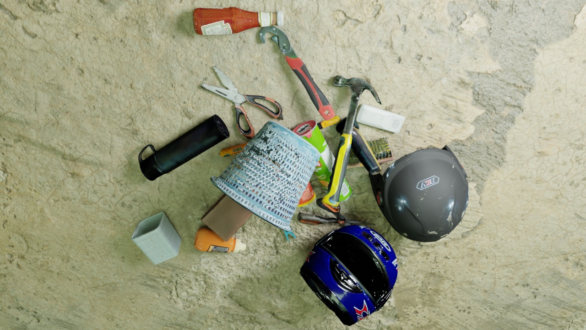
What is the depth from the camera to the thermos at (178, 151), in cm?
108.7
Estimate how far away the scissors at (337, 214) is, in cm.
119.3
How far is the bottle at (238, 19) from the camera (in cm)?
97.2
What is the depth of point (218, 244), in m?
1.191
